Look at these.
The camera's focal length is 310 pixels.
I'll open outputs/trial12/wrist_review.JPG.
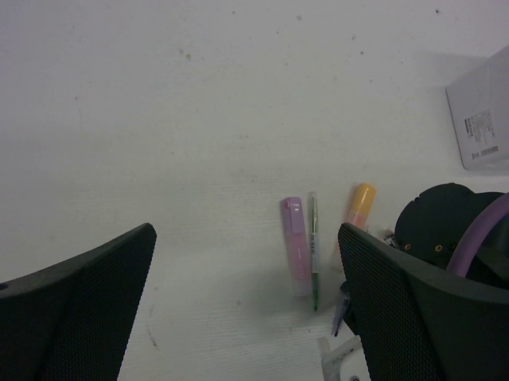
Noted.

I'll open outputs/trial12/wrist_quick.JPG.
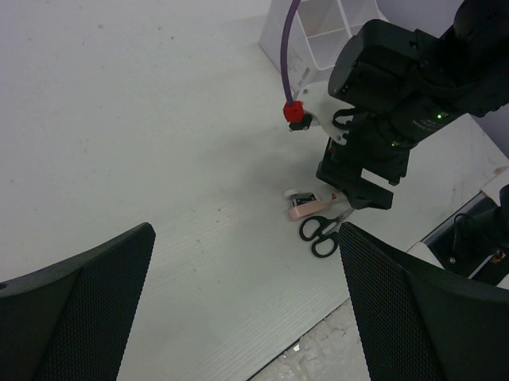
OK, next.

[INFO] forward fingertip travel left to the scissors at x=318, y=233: 166mm.
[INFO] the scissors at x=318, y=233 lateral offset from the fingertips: Right: 92mm.
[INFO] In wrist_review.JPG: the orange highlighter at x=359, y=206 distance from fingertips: 282mm.
